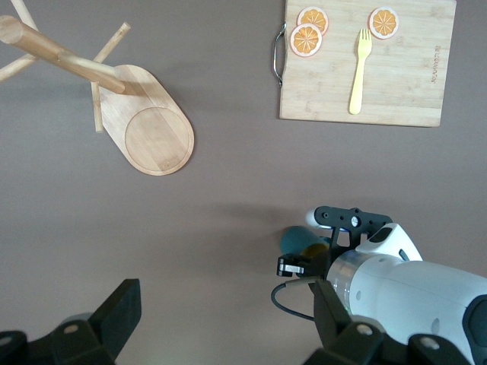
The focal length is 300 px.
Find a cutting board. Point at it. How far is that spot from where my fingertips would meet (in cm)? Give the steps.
Where the fingertips would meet: pixel (227, 297), depth ≈ 16.4 cm
Cutting board: pixel (405, 76), depth ≈ 57.6 cm
Forward = object depth − fingertip depth = 57.6 − 16.4 = 41.2 cm
Right of the fingertips ≈ 32.4 cm
Down from the fingertips ≈ -27.7 cm
Straight-line distance = √(forward² + right² + down²) = √(41.2² + 32.4² + (-27.7)²) = 59.3 cm
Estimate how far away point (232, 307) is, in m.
0.633
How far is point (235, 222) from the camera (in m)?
0.605
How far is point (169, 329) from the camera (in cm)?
62.9
